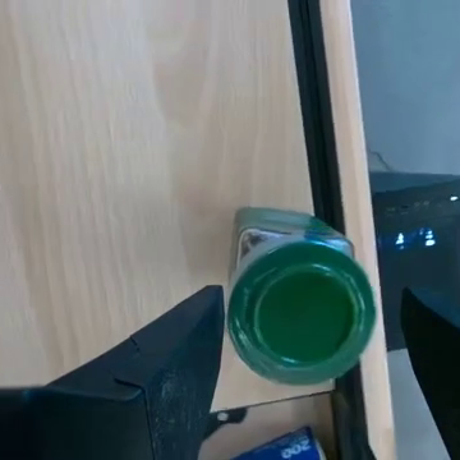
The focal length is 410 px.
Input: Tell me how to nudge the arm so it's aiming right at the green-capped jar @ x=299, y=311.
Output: Needs 0.2 inches left and 0.3 inches down to point at the green-capped jar @ x=299, y=311.
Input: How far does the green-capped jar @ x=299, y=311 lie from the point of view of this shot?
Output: 4.6 inches, roughly.
